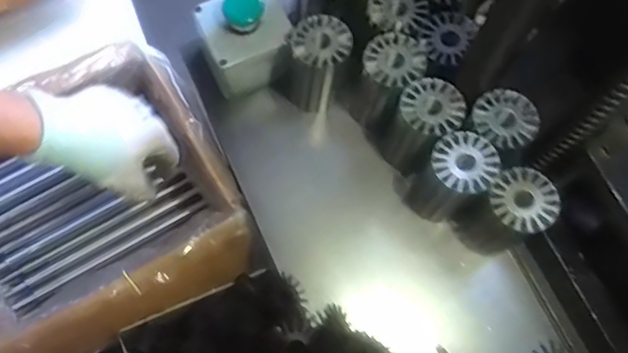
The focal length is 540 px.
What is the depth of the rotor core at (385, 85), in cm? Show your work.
Edge pixels: (348, 110), (420, 40)
Physical span ≈ 9.3 cm
Apparent span = √((420 − 348)² + (110 − 40)²) = 100 px
Distance = focal length × physical span / apparent span = 540 × 9.3 / 100 = 50.2 cm
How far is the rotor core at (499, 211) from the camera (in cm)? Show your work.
Edge pixels: (471, 250), (548, 178)
Physical span ≈ 9.1 cm
Apparent span = √((548 − 471)² + (250 − 178)²) = 105 px
Distance = focal length × physical span / apparent span = 540 × 9.1 / 105 = 46.8 cm
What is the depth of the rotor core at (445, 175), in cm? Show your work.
Edge pixels: (482, 137), (424, 218)
Physical span ≈ 8.9 cm
Apparent span = √((482 − 424)² + (218 − 137)²) = 100 px
Distance = focal length × physical span / apparent span = 540 × 8.9 / 100 = 48.1 cm
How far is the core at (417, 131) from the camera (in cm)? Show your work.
Edge pixels: (380, 153), (458, 89)
Physical span ≈ 9.1 cm
Apparent span = √((458 − 380)² + (153 − 89)²) = 101 px
Distance = focal length × physical span / apparent span = 540 × 9.1 / 101 = 48.7 cm
